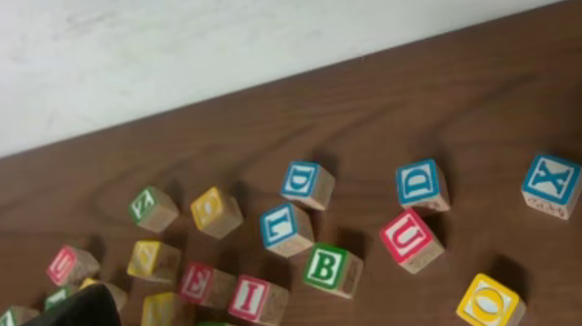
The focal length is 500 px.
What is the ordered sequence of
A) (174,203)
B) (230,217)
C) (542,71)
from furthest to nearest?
(174,203)
(230,217)
(542,71)

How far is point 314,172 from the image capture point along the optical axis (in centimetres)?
40.9

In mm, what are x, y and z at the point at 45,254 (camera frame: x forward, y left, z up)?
(602, 271, -101)

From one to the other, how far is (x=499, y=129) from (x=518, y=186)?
50 mm

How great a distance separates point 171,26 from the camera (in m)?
0.470

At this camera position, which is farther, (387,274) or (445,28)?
(445,28)

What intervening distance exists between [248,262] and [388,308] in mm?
137

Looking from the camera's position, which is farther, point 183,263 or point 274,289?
point 183,263

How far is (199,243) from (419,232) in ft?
0.747

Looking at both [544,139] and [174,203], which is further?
[174,203]

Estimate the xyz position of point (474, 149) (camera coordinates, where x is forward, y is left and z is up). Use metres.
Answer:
(0.376, -0.144, 0.010)

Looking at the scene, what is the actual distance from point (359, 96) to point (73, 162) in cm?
38.7

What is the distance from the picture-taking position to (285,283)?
418 millimetres

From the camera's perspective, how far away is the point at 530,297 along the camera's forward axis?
0.313m

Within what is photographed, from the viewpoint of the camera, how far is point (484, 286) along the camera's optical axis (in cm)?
30.3

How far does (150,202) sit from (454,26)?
329 millimetres

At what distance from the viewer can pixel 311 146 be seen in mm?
464

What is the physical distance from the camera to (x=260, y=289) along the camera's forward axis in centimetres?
39.1

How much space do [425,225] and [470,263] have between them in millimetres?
43

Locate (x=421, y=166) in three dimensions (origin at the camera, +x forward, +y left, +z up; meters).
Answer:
(0.361, -0.096, -0.003)

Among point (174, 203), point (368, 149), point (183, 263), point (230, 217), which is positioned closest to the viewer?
point (368, 149)

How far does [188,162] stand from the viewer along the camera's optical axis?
1.783 feet

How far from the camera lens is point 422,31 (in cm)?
44.1
